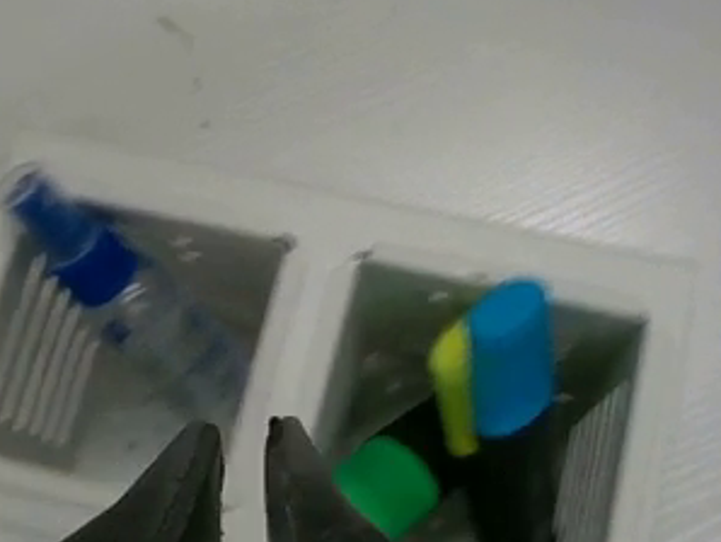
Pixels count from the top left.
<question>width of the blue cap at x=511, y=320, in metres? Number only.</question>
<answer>0.020</answer>
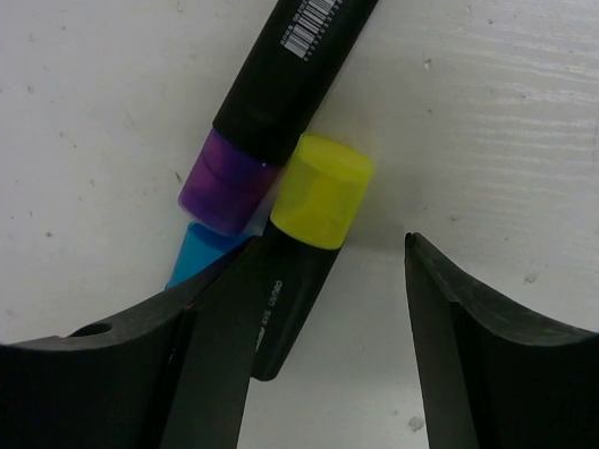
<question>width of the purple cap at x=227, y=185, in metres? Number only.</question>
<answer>0.025</answer>
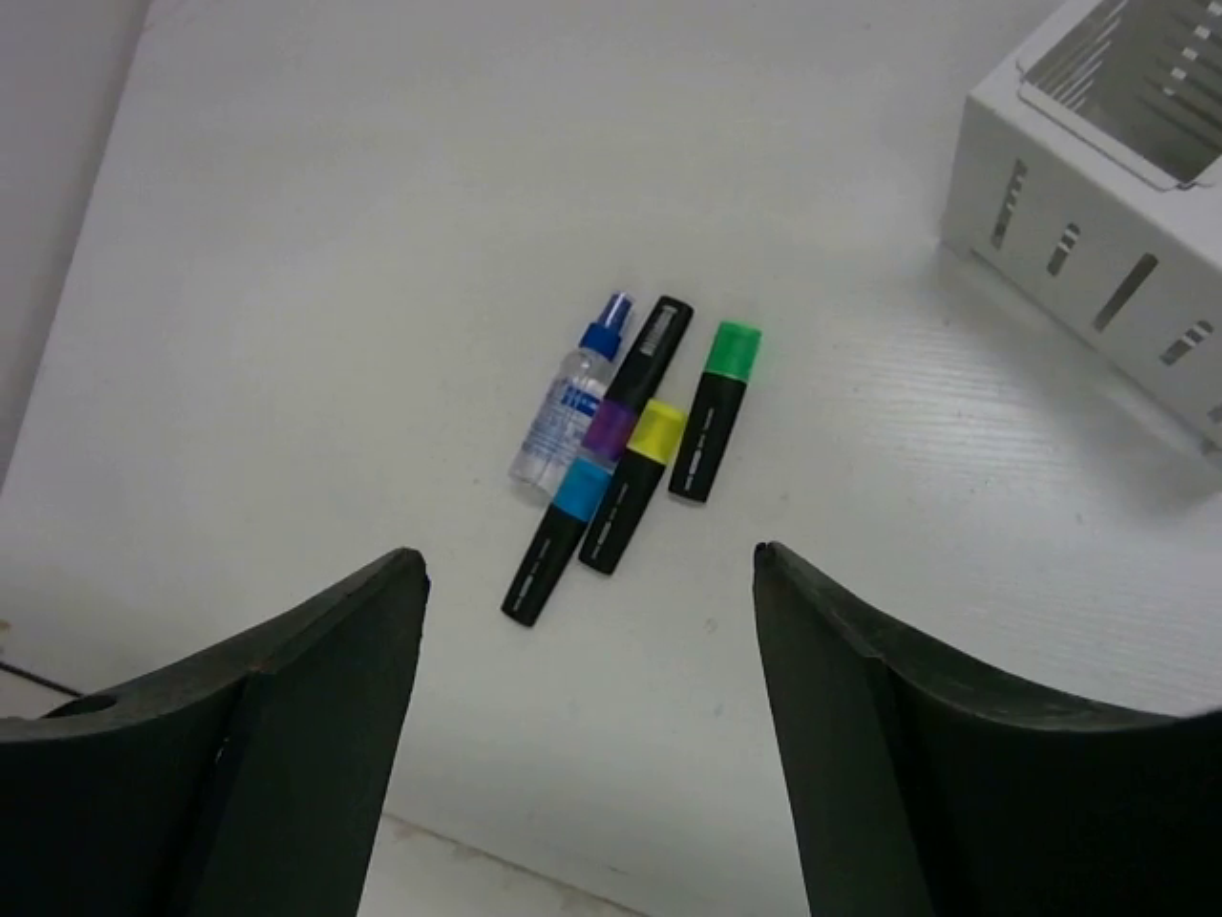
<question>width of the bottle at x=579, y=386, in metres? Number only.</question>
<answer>0.033</answer>
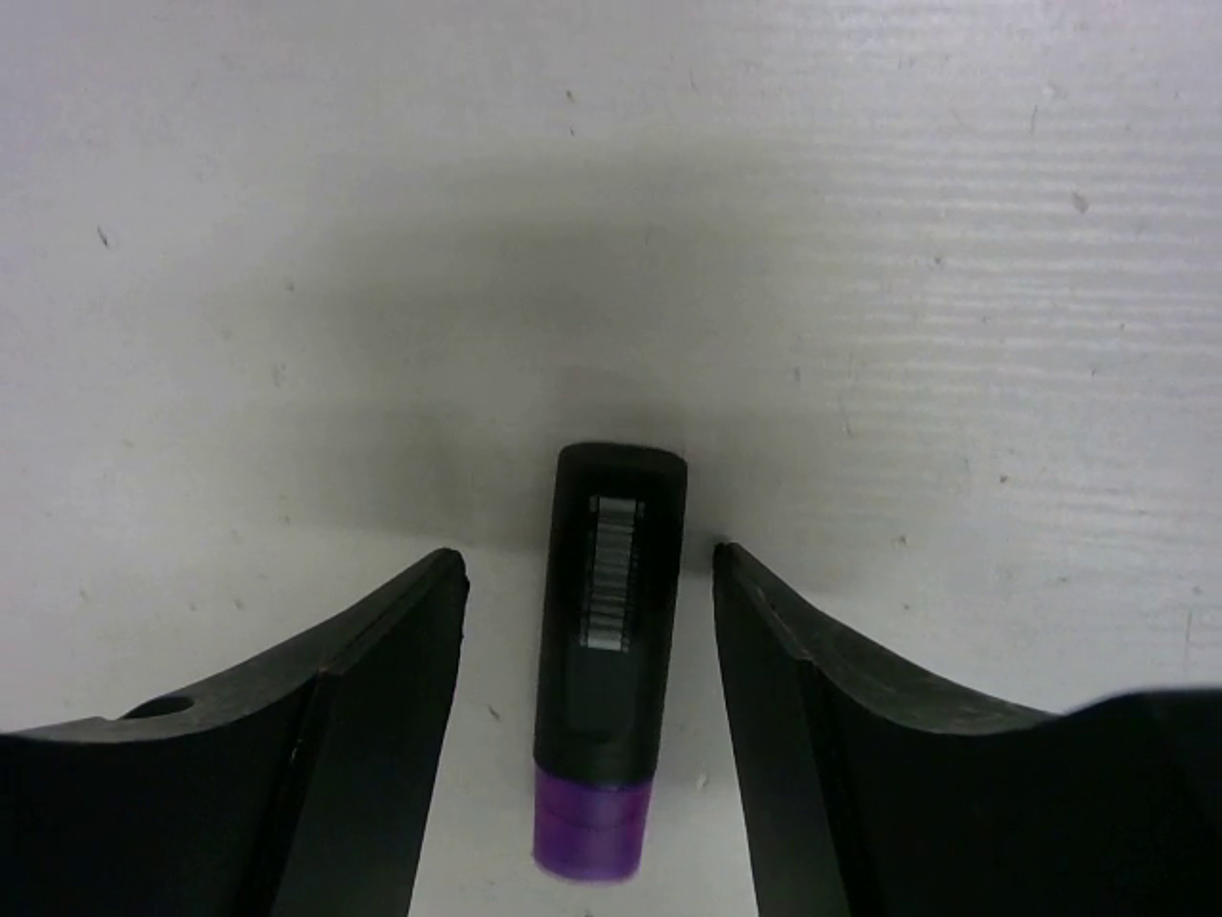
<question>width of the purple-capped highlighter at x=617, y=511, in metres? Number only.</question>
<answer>0.025</answer>
